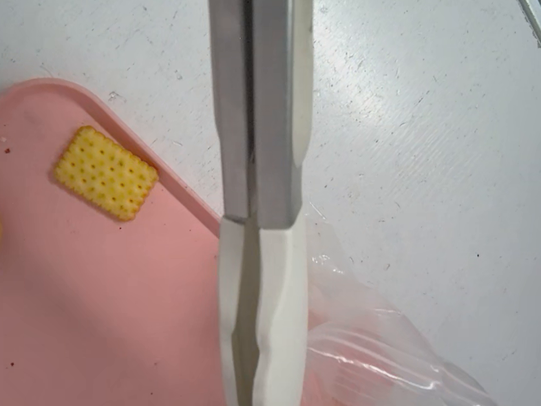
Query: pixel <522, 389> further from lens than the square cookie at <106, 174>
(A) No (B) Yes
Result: B
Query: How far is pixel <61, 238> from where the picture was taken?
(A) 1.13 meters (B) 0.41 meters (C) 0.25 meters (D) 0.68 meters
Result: C
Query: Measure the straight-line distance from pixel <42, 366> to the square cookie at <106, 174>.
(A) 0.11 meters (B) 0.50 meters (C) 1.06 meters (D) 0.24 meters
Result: A
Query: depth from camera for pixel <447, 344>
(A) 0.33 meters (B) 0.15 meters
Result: A
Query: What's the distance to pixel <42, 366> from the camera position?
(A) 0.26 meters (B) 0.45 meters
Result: A
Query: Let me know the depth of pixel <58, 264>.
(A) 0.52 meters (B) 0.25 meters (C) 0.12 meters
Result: B
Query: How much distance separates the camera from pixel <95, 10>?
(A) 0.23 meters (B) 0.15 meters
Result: A
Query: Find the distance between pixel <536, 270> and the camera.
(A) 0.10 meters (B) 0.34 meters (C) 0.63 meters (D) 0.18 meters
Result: B
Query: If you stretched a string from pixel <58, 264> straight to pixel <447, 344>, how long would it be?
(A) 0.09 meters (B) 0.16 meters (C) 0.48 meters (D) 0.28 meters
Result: D
